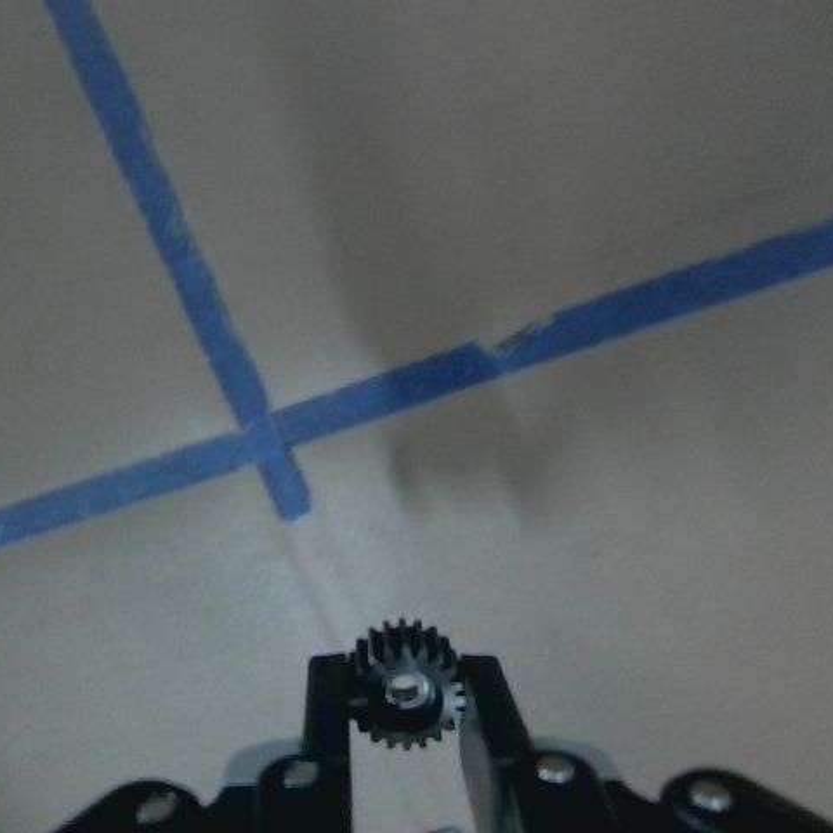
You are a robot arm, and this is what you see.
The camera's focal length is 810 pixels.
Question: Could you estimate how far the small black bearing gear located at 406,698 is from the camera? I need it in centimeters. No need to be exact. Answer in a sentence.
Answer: Seen from the camera, the small black bearing gear located at 406,698 lies at a depth of 15 cm.

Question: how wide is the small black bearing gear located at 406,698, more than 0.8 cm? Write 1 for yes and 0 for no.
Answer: 1

